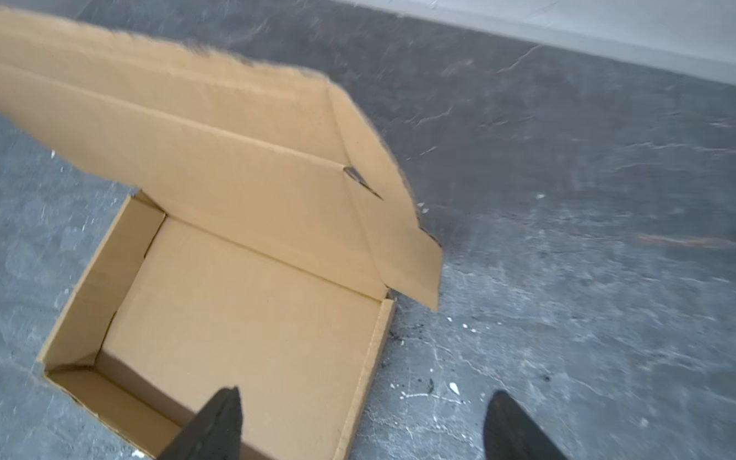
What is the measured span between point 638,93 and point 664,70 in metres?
0.036

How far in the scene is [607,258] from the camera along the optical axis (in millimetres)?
321

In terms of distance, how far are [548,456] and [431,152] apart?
328mm

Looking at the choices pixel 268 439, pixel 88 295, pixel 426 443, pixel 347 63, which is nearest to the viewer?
pixel 426 443

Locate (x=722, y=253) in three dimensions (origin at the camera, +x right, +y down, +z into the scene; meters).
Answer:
(0.286, 0.016, 0.306)

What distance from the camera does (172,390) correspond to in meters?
0.360

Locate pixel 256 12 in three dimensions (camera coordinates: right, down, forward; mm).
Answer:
(-153, -280, 484)

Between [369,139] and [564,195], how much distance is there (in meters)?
0.280

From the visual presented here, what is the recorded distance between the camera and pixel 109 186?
0.449 metres

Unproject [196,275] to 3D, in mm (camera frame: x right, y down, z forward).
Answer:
(-177, 42, 388)

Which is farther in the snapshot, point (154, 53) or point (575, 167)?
point (575, 167)

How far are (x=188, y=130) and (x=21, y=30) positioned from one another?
3.11 inches

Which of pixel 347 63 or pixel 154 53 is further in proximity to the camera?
pixel 347 63

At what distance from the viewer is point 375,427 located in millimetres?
319

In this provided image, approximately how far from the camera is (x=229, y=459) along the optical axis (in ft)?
0.295

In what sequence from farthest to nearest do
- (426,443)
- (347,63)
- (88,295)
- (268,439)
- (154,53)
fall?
(347,63)
(88,295)
(268,439)
(426,443)
(154,53)

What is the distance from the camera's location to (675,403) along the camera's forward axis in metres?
0.287

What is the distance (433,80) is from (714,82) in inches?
10.35

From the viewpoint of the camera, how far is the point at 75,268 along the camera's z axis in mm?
423

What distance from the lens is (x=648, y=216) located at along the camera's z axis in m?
0.324

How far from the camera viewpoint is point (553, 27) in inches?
15.56

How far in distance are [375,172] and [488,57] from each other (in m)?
0.326

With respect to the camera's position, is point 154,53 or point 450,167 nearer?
point 154,53
